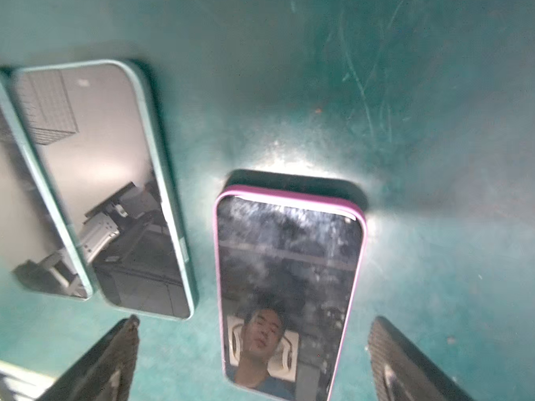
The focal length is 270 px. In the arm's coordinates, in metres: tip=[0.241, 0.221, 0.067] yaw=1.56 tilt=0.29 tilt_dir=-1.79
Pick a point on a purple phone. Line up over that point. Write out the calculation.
Purple phone: at (291, 239)
Going straight down, the gripper lands at: (275, 251)
Error right in the picture: about 0.008 m
Error up in the picture: about 0.008 m
Picture right, in the arm's axes = (cos(yaw), sin(yaw)) = (cos(1.56), sin(1.56)) = (0.011, 1.000)
Picture up, in the arm's axes = (-sin(yaw), cos(yaw)) = (-1.000, 0.011)
Move = error right * picture right + error up * picture up = 0.008 * (0.011, 1.000) + 0.008 * (-1.000, 0.011) = (-0.008, 0.008) m
Goal = tip + move = (0.241, 0.221) + (-0.008, 0.008) = (0.233, 0.229) m
Length of the move = sqrt((-0.008)^2 + 0.008^2) = 0.011 m
Lined up to begin with (within 0.02 m)? 0.011 < 0.02, so yes
